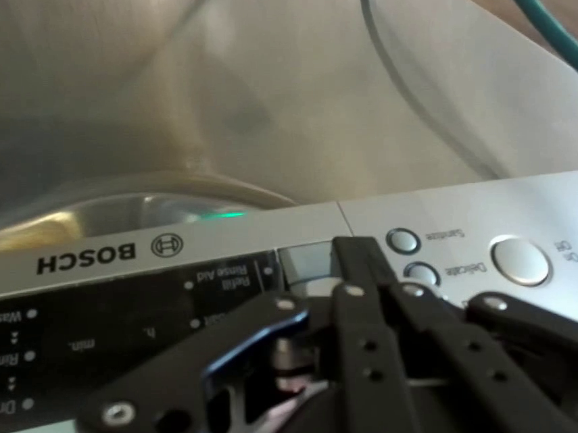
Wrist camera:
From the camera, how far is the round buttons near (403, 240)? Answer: Its depth is about 193 mm.
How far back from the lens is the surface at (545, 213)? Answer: That's 213 mm.
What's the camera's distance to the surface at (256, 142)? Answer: Depth: 265 mm.
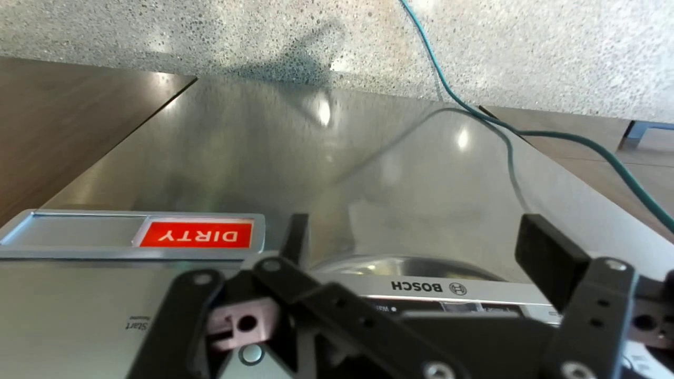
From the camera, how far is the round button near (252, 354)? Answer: Its depth is about 203 mm.
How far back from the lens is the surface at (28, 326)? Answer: That's 204 mm.
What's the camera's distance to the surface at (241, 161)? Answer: Depth: 440 mm.
